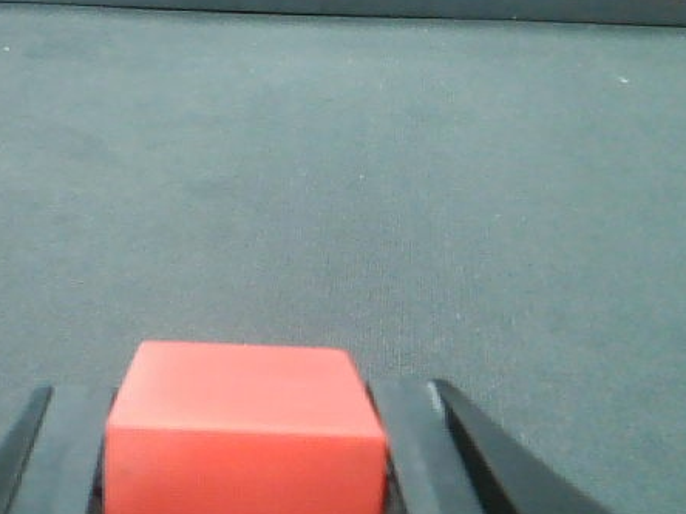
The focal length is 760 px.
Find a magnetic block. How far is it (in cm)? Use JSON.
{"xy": [247, 451], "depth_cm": 9.4}
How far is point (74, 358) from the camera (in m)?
0.47
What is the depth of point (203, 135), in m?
0.73
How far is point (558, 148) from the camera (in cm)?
67.6
